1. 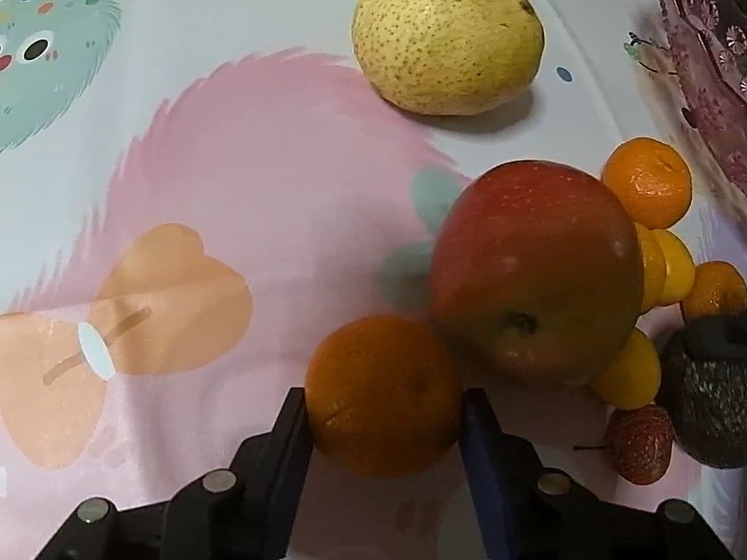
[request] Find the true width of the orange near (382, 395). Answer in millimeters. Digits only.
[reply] 42
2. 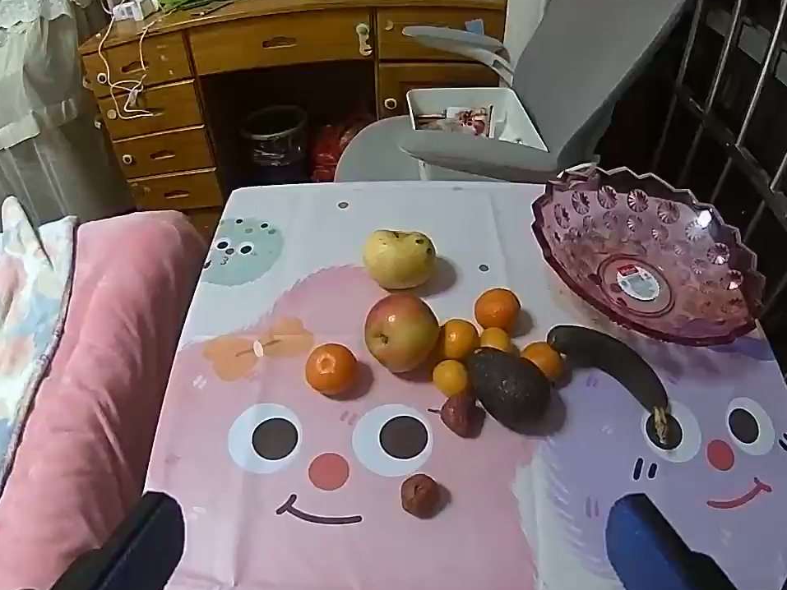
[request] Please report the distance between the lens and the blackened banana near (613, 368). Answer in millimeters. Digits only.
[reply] 455
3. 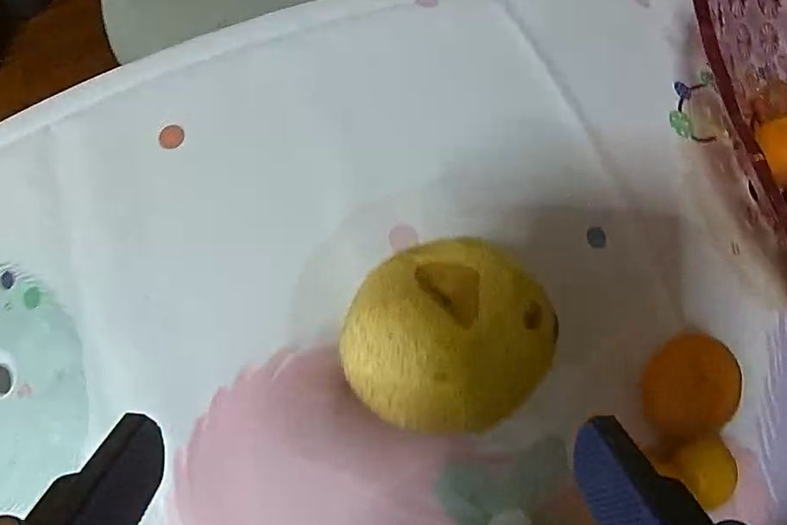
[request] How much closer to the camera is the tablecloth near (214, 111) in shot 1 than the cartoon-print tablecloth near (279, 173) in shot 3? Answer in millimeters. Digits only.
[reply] 78
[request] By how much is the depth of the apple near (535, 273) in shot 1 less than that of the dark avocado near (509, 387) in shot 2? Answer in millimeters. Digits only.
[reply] 306
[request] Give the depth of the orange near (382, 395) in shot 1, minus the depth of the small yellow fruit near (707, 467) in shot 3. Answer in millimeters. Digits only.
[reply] -74
